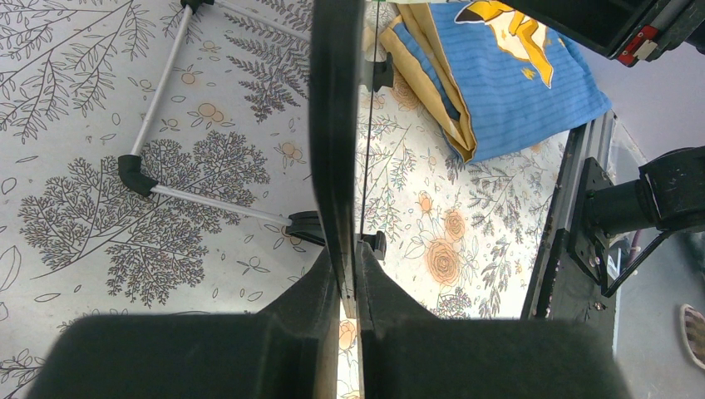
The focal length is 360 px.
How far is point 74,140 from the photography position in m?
0.189

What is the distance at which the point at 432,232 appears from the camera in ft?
1.038

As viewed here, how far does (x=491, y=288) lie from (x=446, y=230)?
73 millimetres

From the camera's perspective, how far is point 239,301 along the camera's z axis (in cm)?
21.1

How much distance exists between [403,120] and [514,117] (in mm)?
177

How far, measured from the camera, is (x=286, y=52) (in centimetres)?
28.6

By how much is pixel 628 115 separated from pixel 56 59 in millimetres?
841

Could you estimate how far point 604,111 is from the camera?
62.4cm

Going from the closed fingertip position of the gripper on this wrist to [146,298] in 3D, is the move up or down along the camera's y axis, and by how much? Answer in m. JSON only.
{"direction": "down", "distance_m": 0.031}

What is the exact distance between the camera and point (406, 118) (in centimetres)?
34.3

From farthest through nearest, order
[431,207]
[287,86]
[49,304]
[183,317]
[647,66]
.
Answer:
[647,66]
[431,207]
[287,86]
[49,304]
[183,317]

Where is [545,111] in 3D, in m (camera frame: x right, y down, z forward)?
(0.266, -0.127, 0.494)

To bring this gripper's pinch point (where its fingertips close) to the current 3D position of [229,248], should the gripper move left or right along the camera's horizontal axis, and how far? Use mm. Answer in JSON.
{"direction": "left", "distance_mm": 74}

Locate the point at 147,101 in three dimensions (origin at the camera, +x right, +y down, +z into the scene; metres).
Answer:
(-0.126, -0.062, 0.215)

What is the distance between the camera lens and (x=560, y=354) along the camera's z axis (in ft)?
0.103

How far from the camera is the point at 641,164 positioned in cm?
67.9

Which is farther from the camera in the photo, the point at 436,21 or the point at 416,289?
the point at 436,21

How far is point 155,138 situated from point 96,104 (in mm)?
34

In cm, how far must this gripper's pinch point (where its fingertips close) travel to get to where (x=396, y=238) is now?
14.7

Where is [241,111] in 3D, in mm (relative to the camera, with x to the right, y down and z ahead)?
(-78, -64, 248)

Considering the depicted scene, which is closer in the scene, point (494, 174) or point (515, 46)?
point (494, 174)

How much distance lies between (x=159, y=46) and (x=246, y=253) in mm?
146

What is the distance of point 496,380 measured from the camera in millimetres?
30

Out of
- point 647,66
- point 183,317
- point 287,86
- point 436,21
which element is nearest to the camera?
point 183,317

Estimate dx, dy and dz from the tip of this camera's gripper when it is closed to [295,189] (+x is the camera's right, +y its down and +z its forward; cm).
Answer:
(-3.9, -2.8, 10.4)

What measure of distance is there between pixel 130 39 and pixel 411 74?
0.766 ft

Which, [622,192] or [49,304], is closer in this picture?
[49,304]
